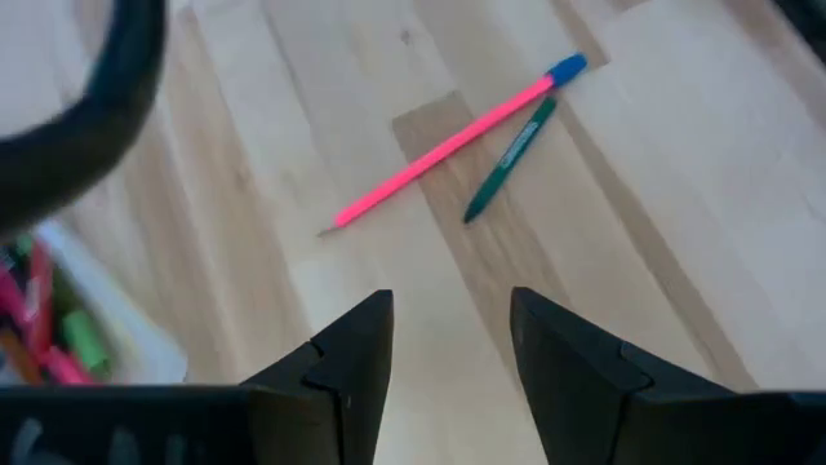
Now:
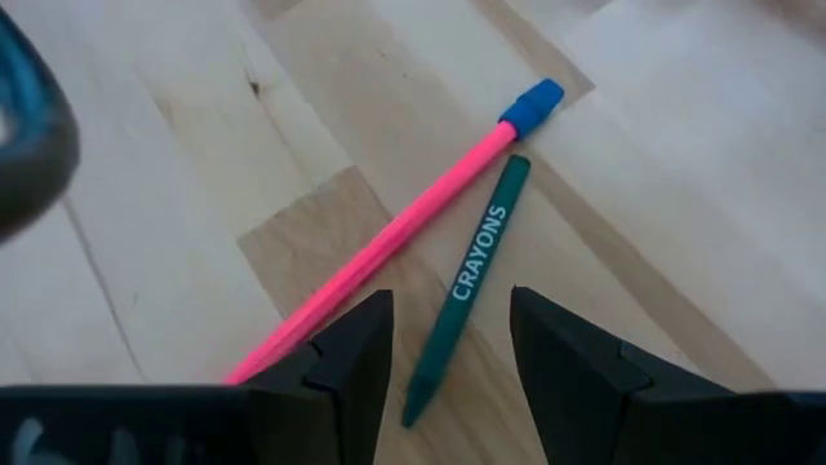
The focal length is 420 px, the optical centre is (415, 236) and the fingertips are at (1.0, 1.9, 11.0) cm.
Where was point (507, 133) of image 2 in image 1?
[549, 82]
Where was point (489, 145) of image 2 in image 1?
[536, 88]
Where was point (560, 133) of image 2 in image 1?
[582, 90]
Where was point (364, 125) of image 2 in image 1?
[466, 65]
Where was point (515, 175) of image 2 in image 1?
[547, 106]
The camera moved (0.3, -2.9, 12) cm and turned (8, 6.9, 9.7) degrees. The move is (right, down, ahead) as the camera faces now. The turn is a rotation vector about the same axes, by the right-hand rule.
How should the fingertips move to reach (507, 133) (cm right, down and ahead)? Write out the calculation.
Match in image 1: (549, 82)
Lens distortion: small
Corrected for the turn = (549, 82) rotated by (-8, -6.9, -9.7) degrees = (470, 134)
Shift in x = 470 - 507 = -37 px
Pixels from centre = 470 - 415 = 55 px
Depth = (focal length * move right - pixels from centre * move ahead) / shift = (420 * 0.3 - 55 * 12) / (-37) = (126 - 660) / (-37) = -534 / (-37) = 14.4 cm
Right of the camera = (x - centre x) * depth / focal length = (507 - 415) * 14.4 / 420 = 3.2 cm
Down from the camera = (y - centre y) * depth / focal length = (133 - 236) * 14.4 / 420 = -3.5 cm
From the fingertips = (right, down, depth) - fingertips = (3.2, -3.5, 14.4) - (1.0, 1.9, 11.0) = (2.2, -5.4, 3.4) cm
Between the fingers? no
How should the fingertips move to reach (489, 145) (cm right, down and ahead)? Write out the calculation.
Match in image 1: (536, 88)
Lens distortion: small
Corrected for the turn = (536, 88) rotated by (-8, -6.9, -9.7) degrees = (459, 141)
Shift in x = 459 - 489 = -30 px
Pixels from centre = 459 - 415 = 44 px
Depth = (focal length * move right - pixels from centre * move ahead) / shift = (420 * 0.3 - 44 * 12) / (-30) = (126 - 528) / (-30) = -402 / (-30) = 13.4 cm
Right of the camera = (x - centre x) * depth / focal length = (489 - 415) * 13.4 / 420 = 2.4 cm
Down from the camera = (y - centre y) * depth / focal length = (145 - 236) * 13.4 / 420 = -2.9 cm
From the fingertips = (right, down, depth) - fingertips = (2.4, -2.9, 13.4) - (1.0, 1.9, 11.0) = (1.4, -4.8, 2.4) cm
Between the fingers? no
